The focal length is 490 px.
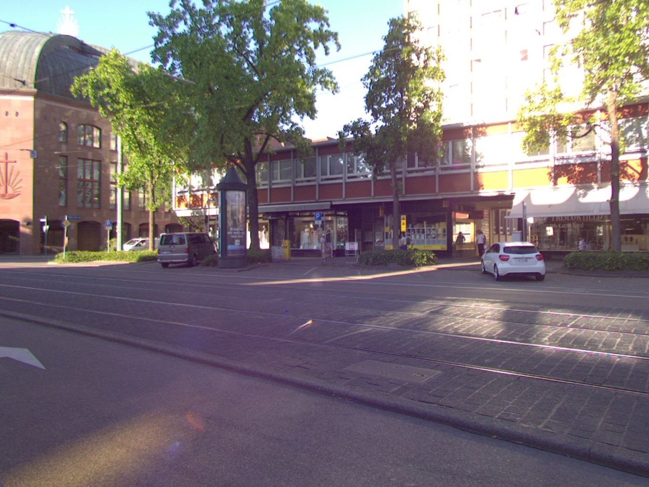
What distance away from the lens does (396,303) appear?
10.4 meters

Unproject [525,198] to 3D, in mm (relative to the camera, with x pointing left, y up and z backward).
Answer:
(-11078, 2410, -25987)

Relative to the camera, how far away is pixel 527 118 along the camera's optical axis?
1946cm

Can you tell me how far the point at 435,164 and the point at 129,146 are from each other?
23400mm

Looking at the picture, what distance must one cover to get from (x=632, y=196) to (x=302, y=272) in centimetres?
1653

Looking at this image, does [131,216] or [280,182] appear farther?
[131,216]

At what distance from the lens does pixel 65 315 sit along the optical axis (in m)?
9.35

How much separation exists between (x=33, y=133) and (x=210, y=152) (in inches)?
1326

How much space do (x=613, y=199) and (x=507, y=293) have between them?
46.3 feet

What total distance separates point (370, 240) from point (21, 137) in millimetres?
37616

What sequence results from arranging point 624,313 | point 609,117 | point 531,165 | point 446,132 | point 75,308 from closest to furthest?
point 624,313 < point 75,308 < point 609,117 < point 531,165 < point 446,132

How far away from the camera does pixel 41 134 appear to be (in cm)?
5174

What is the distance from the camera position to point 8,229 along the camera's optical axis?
56.1 meters

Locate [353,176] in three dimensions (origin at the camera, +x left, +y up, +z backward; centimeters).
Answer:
(-197, 444, -3265)

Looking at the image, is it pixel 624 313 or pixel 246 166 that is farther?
pixel 246 166

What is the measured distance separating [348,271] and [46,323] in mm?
17012

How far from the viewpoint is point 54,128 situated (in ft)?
173

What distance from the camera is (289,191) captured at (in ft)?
117

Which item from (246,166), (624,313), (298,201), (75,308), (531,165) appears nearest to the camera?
(624,313)

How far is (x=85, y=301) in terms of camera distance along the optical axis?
11.7 metres

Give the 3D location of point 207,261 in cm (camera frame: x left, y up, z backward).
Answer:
(647, -98, -2760)

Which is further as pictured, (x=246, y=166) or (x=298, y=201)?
(x=298, y=201)

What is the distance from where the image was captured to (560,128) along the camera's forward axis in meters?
20.3
